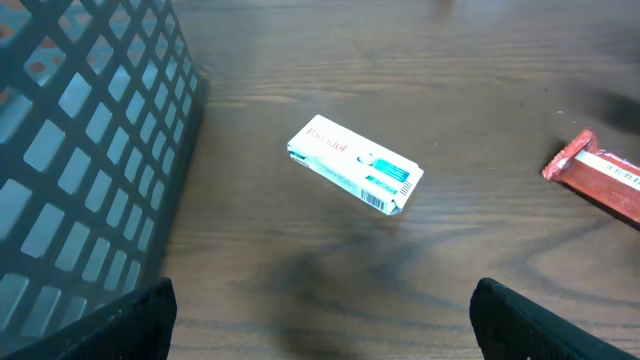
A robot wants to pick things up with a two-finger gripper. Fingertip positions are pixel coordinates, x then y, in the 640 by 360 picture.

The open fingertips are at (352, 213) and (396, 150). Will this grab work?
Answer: Yes

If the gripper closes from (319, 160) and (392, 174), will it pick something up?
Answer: No

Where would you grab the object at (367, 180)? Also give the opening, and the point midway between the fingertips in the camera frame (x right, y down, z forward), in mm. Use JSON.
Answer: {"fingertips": [[324, 192], [378, 141]], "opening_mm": 82, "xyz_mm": [29, -15, 330]}

